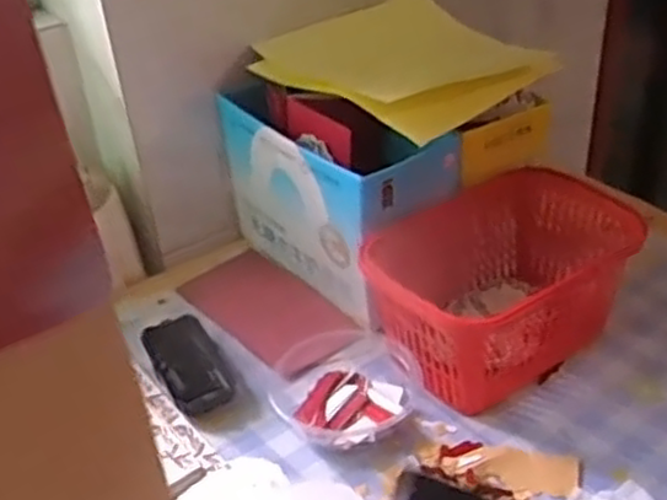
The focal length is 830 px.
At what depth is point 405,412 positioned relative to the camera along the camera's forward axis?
0.643 meters

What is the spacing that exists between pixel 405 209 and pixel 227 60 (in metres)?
0.253

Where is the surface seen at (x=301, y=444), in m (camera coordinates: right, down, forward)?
(-0.024, 0.149, 0.632)

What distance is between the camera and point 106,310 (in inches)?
18.17

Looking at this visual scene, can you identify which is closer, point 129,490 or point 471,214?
point 129,490

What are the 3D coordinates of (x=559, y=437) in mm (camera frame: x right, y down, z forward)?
(176, 146, 625)

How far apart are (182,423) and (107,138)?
0.326m

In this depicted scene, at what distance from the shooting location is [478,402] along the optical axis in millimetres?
636

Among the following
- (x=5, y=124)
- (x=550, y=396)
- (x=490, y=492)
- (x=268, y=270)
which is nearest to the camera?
(x=5, y=124)

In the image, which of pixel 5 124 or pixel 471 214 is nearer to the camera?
pixel 5 124

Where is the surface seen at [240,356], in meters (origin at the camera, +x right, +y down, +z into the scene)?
(-0.080, 0.093, 0.725)

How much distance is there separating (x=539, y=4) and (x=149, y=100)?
1282 millimetres

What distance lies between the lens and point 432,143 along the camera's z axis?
2.232 ft

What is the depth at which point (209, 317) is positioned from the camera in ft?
2.532

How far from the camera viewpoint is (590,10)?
172.6 cm

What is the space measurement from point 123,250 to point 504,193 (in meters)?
0.378

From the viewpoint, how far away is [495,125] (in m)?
0.725

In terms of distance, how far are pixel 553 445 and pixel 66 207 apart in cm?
39.1

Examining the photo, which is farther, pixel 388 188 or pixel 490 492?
pixel 388 188

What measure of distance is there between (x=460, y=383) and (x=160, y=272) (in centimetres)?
36.8

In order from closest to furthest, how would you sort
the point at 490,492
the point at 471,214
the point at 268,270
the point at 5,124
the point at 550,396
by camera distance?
the point at 5,124 → the point at 490,492 → the point at 550,396 → the point at 471,214 → the point at 268,270

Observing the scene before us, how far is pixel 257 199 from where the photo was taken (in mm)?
827

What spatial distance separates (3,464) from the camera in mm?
402
